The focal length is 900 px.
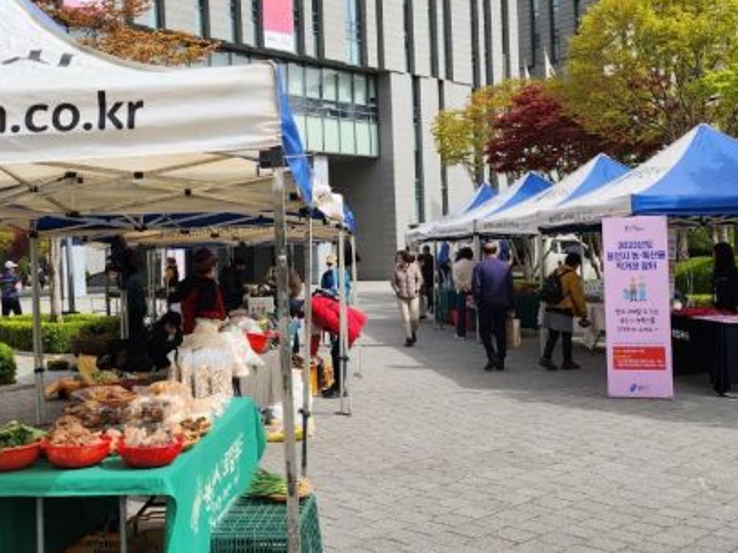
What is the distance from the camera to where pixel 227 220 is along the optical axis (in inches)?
449

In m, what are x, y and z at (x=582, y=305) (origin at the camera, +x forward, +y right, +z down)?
(13.70, 3.19, 0.43)

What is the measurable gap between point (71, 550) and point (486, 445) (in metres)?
4.76

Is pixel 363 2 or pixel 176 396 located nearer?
pixel 176 396

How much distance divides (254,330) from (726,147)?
6.80 meters

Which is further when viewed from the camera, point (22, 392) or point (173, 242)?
point (173, 242)

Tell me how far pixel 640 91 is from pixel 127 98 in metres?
22.5

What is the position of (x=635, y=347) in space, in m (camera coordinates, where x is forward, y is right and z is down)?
(11.19, 3.23, 0.85)

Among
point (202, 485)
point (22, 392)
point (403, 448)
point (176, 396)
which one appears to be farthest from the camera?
point (22, 392)

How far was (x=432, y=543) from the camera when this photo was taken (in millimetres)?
5800

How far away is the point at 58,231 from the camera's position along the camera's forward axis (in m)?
10.1

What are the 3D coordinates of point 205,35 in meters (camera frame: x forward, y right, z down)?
(39.67, -7.32, -10.80)

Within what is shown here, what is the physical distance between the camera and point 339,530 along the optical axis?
6075 mm

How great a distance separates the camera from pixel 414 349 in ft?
57.9

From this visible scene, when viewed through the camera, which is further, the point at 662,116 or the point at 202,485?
the point at 662,116

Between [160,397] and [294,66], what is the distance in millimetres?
40431

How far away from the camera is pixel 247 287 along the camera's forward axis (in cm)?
2228

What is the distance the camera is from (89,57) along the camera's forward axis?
4210 mm

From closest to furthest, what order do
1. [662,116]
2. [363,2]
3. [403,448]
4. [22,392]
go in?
[403,448], [22,392], [662,116], [363,2]

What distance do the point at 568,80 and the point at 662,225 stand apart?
15.6 m

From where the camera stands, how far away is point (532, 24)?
231ft

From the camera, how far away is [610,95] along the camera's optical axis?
2421cm

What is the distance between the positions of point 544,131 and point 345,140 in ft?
54.5
